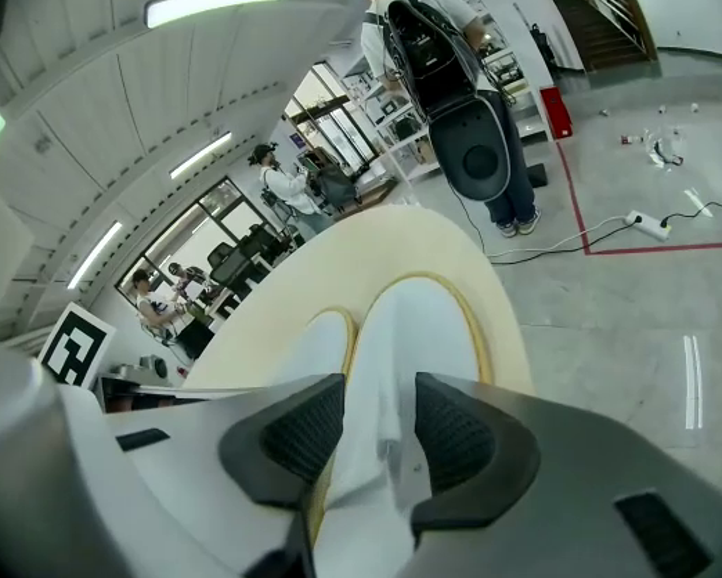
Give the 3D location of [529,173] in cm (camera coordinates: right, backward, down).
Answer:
(139.3, -127.4, -94.1)

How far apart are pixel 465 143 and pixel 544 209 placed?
0.818m

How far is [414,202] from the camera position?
250.2 cm

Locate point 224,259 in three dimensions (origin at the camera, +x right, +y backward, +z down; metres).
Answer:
(-1.560, -2.170, -0.314)

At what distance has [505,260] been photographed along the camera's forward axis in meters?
1.037

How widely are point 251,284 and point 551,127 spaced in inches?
148.81

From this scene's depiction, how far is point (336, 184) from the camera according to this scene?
6.893ft

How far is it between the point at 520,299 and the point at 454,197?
60.55 inches

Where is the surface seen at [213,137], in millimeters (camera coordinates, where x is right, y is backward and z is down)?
(-2677, -2757, -2601)

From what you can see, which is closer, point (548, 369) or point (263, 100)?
point (548, 369)

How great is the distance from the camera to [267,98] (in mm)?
2744

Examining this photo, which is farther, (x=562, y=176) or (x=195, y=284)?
(x=195, y=284)

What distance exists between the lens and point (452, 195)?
1983mm

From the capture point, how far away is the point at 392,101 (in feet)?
6.909

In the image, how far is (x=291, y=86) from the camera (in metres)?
2.888

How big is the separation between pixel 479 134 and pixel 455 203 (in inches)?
49.75

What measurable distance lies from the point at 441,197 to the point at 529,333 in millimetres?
1887

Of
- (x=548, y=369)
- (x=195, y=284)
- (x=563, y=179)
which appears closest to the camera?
(x=548, y=369)

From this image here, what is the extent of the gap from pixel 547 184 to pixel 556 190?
0.451 ft

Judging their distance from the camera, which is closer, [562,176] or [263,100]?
[562,176]

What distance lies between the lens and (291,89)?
2.948 metres

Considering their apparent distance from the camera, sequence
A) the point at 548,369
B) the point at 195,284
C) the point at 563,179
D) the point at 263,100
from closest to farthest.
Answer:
the point at 548,369 → the point at 563,179 → the point at 195,284 → the point at 263,100

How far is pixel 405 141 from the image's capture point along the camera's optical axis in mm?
2374
